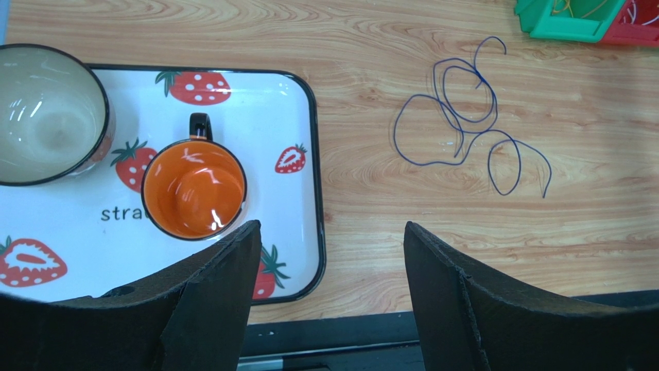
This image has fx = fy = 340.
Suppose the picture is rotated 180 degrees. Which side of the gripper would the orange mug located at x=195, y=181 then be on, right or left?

right

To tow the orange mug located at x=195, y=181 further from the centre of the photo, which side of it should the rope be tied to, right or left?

left

